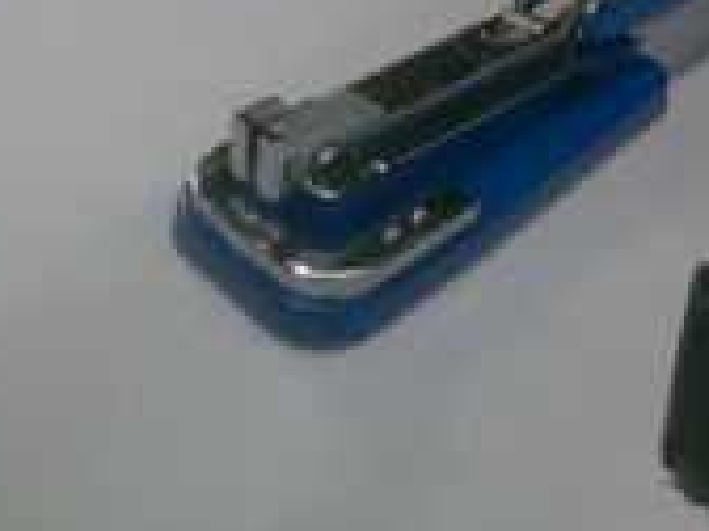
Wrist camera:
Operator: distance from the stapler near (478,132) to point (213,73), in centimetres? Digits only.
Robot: 8.4
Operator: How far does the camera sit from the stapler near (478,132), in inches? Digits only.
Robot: 8.8
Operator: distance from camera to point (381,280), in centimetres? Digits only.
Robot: 19.6
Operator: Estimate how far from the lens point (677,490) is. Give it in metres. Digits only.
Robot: 0.182
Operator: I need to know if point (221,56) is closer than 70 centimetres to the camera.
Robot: yes
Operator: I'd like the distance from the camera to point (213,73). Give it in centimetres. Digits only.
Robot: 26.4
